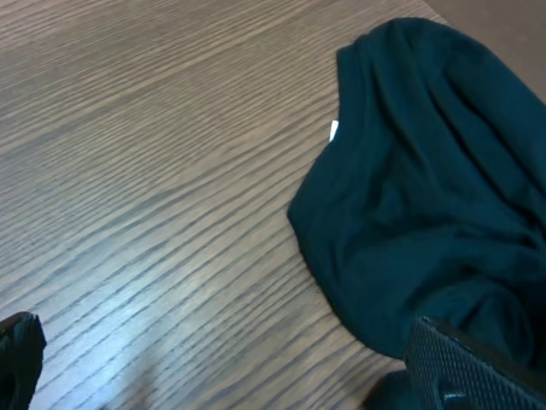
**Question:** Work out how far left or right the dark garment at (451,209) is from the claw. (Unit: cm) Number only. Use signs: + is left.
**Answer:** -15.9

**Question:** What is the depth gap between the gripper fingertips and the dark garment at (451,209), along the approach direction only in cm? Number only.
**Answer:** 17.4

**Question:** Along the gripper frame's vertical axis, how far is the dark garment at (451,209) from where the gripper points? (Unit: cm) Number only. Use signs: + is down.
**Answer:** 5.4

